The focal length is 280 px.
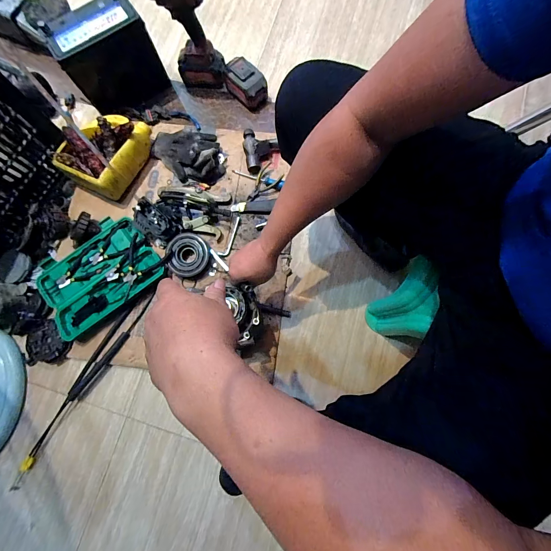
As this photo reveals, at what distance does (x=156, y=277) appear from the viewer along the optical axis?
72.0 cm

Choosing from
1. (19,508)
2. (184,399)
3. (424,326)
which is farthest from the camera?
(19,508)

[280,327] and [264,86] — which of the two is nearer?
[280,327]

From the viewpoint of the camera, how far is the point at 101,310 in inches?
27.97

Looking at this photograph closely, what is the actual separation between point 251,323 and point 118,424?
17.64 inches

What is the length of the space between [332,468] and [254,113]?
94.5 centimetres

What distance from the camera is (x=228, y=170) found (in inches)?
31.68

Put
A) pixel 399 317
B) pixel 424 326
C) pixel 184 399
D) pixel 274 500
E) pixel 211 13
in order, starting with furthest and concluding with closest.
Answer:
pixel 211 13 > pixel 399 317 > pixel 424 326 > pixel 184 399 > pixel 274 500

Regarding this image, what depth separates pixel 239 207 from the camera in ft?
2.559

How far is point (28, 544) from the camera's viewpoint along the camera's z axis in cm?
66.1

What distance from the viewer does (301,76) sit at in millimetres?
414

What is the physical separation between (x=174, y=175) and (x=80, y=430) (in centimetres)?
70.2

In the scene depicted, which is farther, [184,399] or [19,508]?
[19,508]

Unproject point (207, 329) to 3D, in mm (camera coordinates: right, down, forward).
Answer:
(-49, 39, 203)

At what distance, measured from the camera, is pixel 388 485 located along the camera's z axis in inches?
6.00

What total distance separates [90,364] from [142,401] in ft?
0.531

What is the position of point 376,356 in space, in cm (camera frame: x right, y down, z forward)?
(24.8, 19.8, 69.3)

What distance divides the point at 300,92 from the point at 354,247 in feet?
1.401

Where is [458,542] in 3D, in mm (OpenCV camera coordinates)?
(90, 132, 140)

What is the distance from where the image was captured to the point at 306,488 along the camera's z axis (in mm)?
153

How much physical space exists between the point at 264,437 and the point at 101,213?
835mm

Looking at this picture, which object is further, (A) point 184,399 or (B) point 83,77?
(B) point 83,77

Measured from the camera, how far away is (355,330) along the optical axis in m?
0.714
